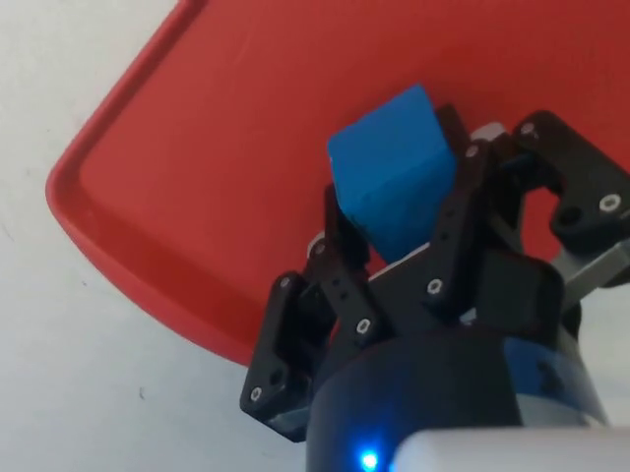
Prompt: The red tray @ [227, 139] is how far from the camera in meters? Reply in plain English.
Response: Looking through the camera, the red tray @ [227, 139] is about 0.321 m away.

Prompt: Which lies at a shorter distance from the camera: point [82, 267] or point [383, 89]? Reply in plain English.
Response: Depth-wise, of point [82, 267] and point [383, 89], the nearer is point [383, 89].

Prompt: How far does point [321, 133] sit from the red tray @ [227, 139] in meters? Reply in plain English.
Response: The 3D distance between the red tray @ [227, 139] and point [321, 133] comes to 0.050 m.

